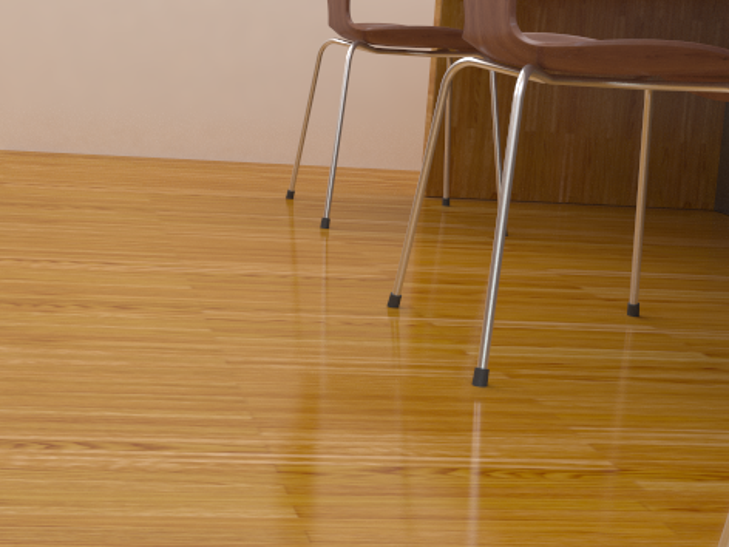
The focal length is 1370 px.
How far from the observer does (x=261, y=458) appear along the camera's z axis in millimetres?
1256

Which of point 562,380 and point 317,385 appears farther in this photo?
point 562,380

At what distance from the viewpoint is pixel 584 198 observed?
11.0 ft

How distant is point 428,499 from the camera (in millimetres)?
1189

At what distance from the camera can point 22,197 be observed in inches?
109

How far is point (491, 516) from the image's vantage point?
116 centimetres

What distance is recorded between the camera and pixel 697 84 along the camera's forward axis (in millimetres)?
1701

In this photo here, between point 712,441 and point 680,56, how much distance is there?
0.44 metres

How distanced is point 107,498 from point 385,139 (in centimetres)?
276

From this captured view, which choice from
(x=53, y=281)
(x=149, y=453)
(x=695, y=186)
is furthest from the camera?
(x=695, y=186)

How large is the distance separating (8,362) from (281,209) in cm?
141

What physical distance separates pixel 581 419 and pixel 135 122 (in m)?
2.39

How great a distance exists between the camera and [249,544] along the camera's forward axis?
1052 mm

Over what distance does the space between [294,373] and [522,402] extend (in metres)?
0.26

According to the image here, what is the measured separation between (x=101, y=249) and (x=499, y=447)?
3.50 feet

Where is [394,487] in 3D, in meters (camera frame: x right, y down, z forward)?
(0.03, 0.19, 1.21)

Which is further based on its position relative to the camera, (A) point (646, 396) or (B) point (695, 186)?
(B) point (695, 186)

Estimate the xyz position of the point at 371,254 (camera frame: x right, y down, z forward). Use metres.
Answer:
(0.01, -0.03, 2.41)

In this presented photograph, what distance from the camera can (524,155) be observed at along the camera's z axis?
10.8 ft

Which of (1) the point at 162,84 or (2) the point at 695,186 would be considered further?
(1) the point at 162,84

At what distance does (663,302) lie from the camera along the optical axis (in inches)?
85.9

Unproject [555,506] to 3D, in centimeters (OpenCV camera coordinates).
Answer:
(16, 20, 120)

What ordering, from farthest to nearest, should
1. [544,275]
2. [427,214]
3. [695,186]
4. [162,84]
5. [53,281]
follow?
[162,84]
[695,186]
[427,214]
[544,275]
[53,281]
